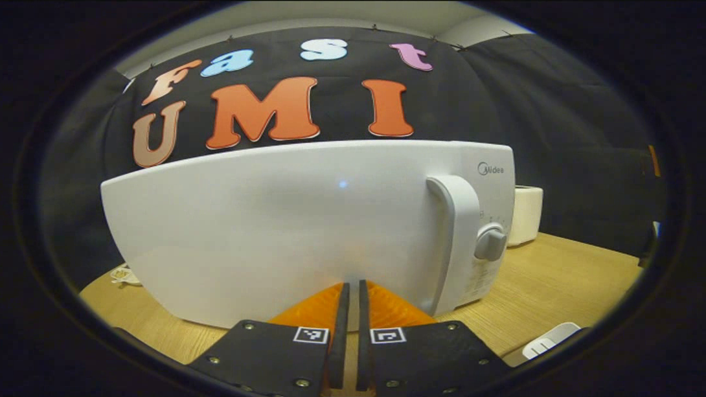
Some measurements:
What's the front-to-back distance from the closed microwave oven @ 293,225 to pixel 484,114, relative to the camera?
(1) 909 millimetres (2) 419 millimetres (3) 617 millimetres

(2) 419 millimetres

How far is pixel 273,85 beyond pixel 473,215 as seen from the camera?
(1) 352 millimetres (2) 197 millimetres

(1) 352 millimetres

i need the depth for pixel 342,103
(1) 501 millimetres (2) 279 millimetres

(1) 501 millimetres

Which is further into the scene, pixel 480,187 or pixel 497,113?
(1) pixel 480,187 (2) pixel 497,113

(2) pixel 497,113

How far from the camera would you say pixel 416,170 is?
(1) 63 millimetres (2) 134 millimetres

(2) 134 millimetres

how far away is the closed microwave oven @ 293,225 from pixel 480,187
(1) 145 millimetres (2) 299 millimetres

(1) 145 millimetres

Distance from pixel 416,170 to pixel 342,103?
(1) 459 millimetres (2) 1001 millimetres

(1) 459 millimetres

